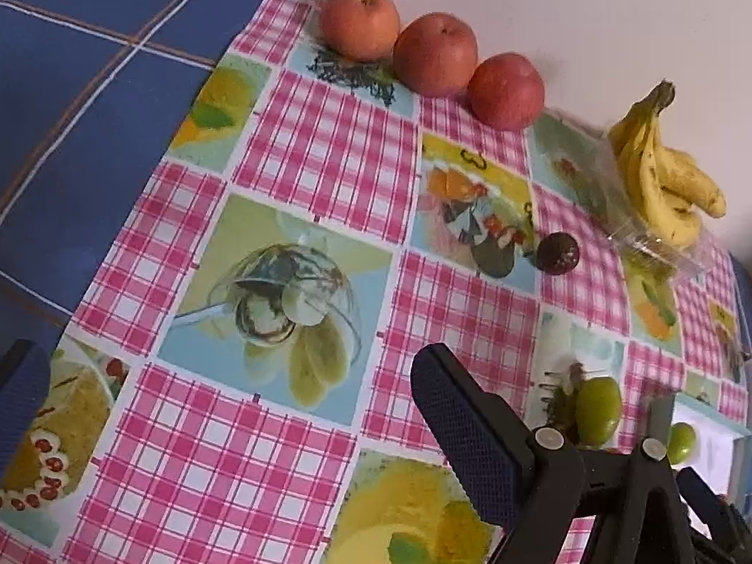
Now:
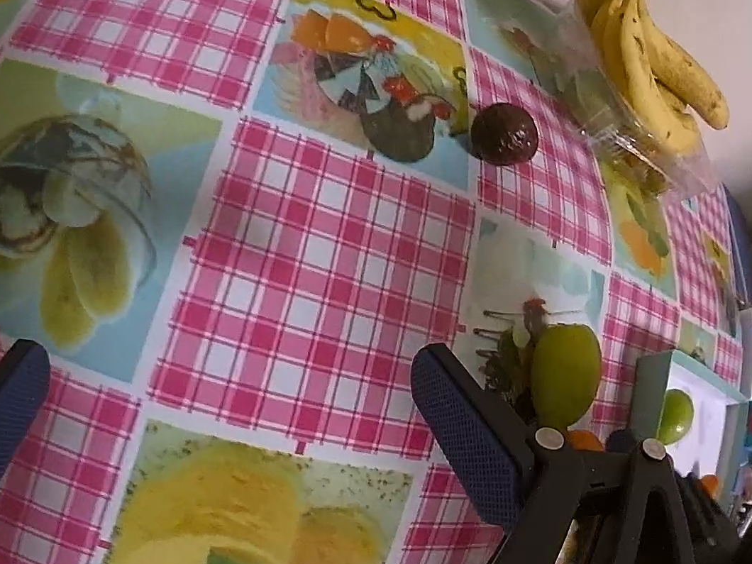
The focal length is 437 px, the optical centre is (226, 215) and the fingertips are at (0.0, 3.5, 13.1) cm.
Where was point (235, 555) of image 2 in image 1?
[407, 537]
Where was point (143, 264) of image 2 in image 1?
[353, 349]
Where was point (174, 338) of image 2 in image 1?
[374, 396]
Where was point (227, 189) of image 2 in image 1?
[399, 299]
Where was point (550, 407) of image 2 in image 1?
[586, 435]
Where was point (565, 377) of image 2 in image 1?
[596, 414]
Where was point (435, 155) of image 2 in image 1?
[515, 271]
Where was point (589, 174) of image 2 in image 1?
[614, 270]
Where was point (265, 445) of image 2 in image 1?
[427, 460]
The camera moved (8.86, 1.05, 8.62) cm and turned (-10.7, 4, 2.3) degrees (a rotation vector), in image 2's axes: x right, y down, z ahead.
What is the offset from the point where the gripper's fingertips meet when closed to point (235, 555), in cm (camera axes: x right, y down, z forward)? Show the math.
In image 1: (407, 537)
Lens distortion: too large to triangulate
Depth ≈ 12.6 cm
Right of the camera ≈ 0.4 cm
Down from the camera ≈ 12.7 cm
Offset = (right, down, depth) - fingertips = (0.4, 12.7, 12.6) - (0.0, 3.5, 13.1) = (0.4, 9.2, -0.5) cm
Between the fingers? no
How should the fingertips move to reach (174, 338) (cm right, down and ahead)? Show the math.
In image 1: (374, 396)
Lens distortion: too large to triangulate
Depth ≈ 15.3 cm
Right of the camera ≈ -1.9 cm
Down from the camera ≈ 4.5 cm
Offset = (right, down, depth) - fingertips = (-1.9, 4.5, 15.3) - (0.0, 3.5, 13.1) = (-1.9, 1.0, 2.2) cm
Between the fingers? no
